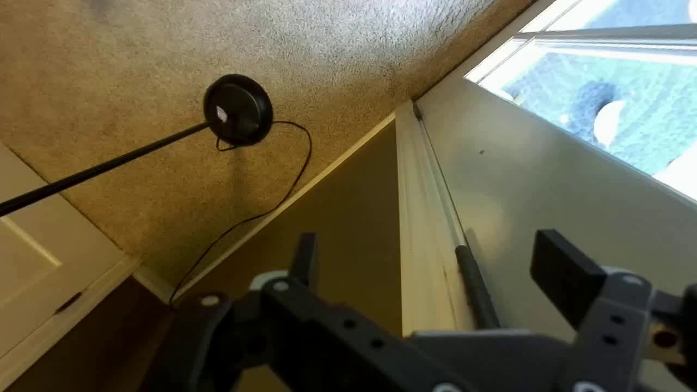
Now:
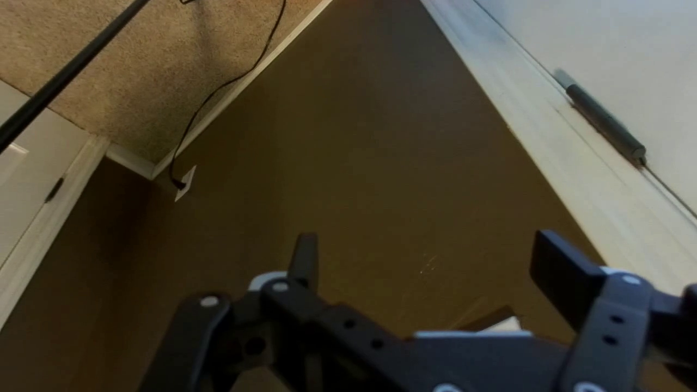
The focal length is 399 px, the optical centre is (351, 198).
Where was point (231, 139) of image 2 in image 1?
[231, 272]
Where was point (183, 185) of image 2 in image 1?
hidden
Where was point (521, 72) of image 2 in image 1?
[436, 230]
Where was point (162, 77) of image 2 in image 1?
[197, 210]
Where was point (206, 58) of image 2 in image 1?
[236, 196]
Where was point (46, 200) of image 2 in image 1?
[57, 311]
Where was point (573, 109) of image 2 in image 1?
[458, 274]
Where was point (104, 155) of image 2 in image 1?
[130, 275]
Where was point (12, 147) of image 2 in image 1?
[45, 254]
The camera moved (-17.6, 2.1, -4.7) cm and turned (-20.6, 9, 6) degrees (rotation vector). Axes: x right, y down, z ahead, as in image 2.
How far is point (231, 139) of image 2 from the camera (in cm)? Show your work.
Match in image 1: (231, 272)
Lens distortion: small
Corrected for the turn = (231, 272) rotated by (20.6, -9, -6) degrees = (161, 143)
Shift in x = 161 − 231 = -70 px
Pixels from centre = 161 − 351 = -190 px
Depth = (focal length × move right − pixels from centre × move ahead) / shift = (399 × (-17.6) − (-190) × (-4.7)) / (-70) = (-7022.4 − 893) / (-70) = -7915.4 / (-70) = 113.1 cm
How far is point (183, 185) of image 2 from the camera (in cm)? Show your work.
Match in image 1: hidden, so can't triangulate
Estimated depth ≈ 121.2 cm
